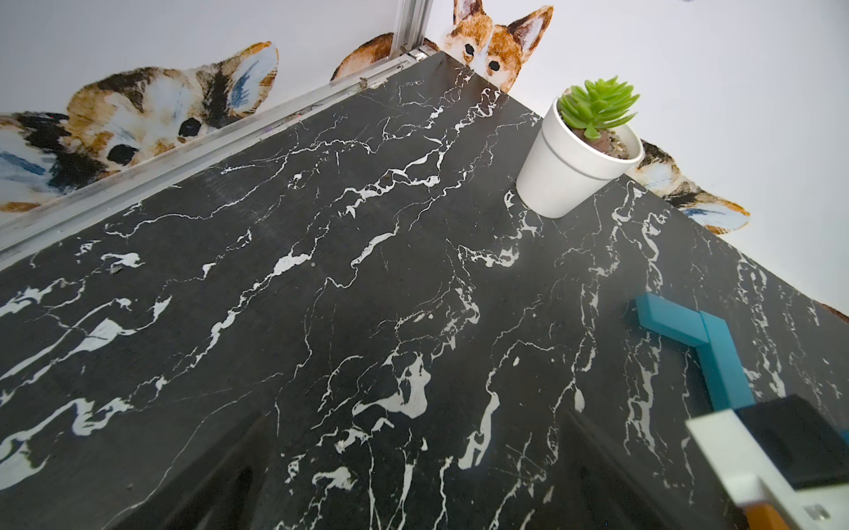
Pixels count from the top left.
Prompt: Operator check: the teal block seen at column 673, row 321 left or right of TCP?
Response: Right.

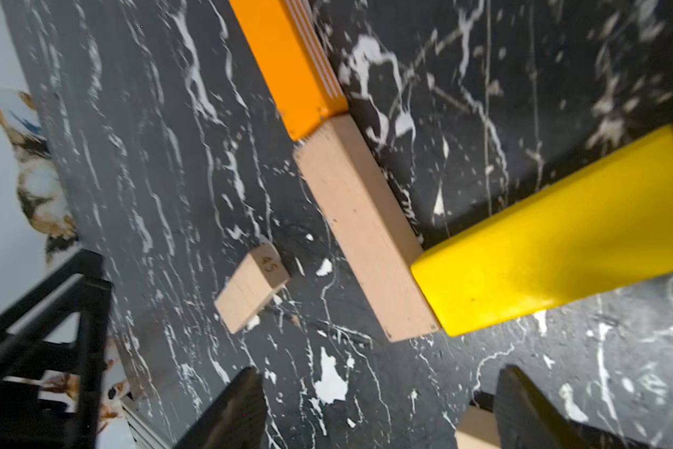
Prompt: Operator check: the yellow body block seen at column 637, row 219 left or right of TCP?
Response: Right.

